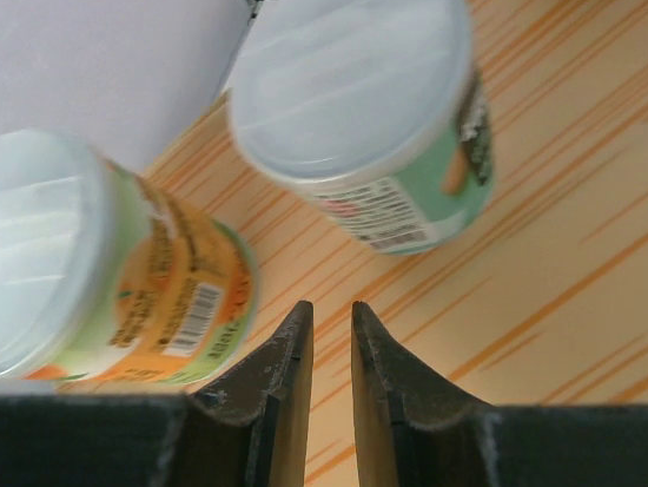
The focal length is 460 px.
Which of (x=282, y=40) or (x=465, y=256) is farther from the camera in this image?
(x=465, y=256)

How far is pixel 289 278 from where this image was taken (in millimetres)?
186

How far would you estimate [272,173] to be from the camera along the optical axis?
119 millimetres

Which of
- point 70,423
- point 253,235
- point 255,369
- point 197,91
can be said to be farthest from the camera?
point 197,91

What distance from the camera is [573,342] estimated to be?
137 mm

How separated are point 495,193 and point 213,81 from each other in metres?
0.663

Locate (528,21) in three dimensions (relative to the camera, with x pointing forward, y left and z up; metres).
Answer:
(0.172, -0.077, 0.084)

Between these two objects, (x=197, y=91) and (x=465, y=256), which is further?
(x=197, y=91)

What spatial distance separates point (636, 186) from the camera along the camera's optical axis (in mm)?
141

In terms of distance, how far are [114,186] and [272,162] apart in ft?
0.155

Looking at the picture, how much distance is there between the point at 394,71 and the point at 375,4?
0.021m

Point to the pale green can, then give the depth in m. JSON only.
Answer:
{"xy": [368, 104], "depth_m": 0.110}

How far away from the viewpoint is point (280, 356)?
9.7 centimetres

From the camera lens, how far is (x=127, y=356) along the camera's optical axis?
143 mm

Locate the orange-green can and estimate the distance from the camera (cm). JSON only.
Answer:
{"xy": [85, 269], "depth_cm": 11.7}

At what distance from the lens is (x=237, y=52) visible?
2.430 ft

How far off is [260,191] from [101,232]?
9.0 centimetres

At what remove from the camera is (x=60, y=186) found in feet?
0.410

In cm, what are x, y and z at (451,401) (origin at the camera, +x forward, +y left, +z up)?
(7.2, -2.0, -2.5)
